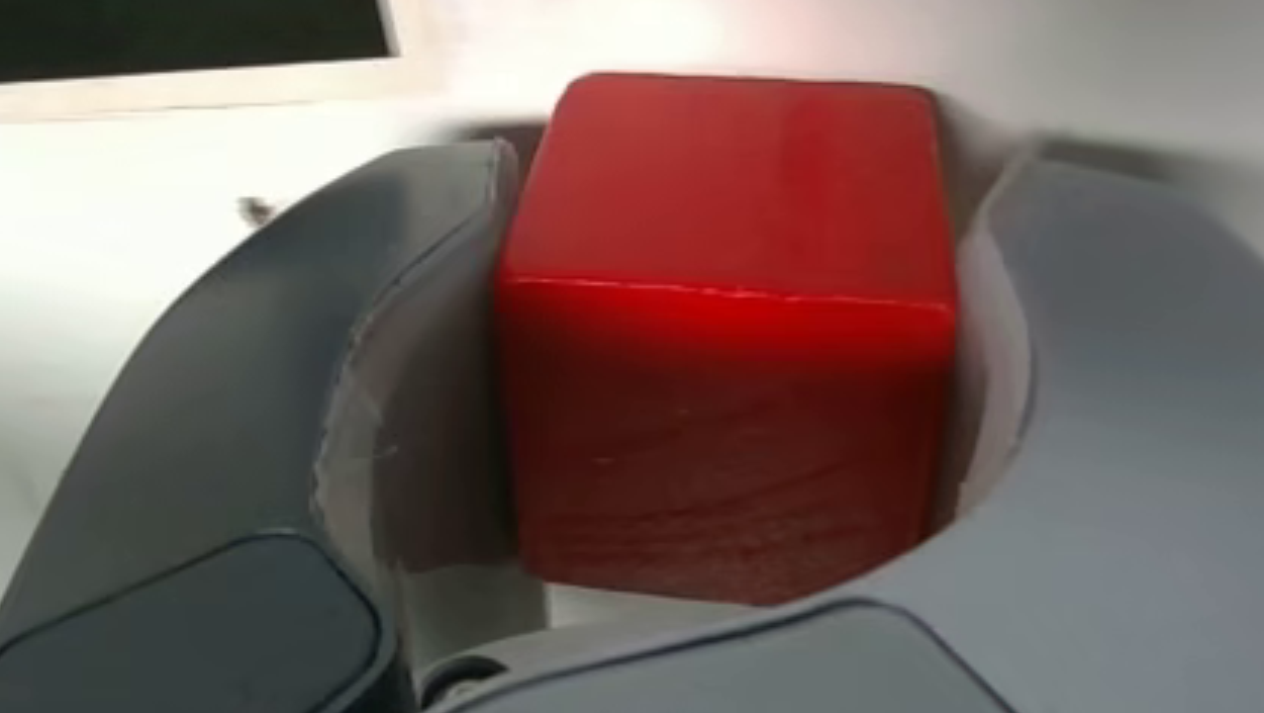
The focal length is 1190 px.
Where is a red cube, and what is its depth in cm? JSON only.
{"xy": [732, 326], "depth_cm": 10.5}
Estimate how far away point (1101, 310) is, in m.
0.08
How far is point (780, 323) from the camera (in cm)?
10.4
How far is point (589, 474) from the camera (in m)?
0.12
